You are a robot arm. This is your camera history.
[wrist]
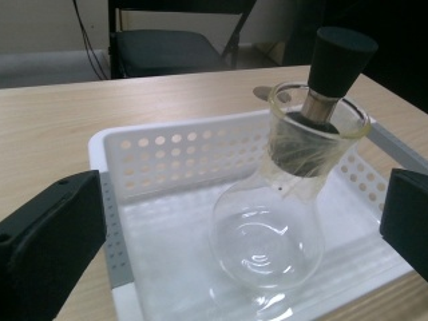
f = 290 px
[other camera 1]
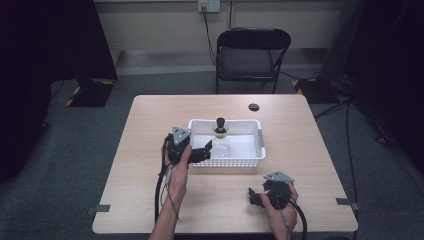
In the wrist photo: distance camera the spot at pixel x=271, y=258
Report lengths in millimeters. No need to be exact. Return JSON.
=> {"estimate_mm": 197}
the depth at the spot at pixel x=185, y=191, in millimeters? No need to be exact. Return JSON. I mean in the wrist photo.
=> {"estimate_mm": 283}
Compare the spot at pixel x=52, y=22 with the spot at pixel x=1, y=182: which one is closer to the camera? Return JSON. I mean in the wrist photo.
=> {"estimate": "spot at pixel x=1, y=182"}
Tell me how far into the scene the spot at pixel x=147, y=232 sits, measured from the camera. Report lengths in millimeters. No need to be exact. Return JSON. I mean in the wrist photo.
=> {"estimate_mm": 245}
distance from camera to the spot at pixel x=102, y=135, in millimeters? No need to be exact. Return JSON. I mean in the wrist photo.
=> {"estimate_mm": 218}
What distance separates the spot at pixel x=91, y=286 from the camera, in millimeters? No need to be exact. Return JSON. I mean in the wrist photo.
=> {"estimate_mm": 210}
